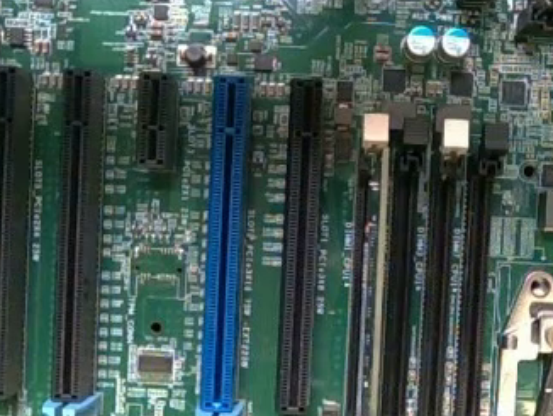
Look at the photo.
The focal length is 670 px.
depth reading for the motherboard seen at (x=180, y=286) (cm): 19.0
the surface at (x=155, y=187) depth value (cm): 19.1
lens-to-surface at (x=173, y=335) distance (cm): 19.0
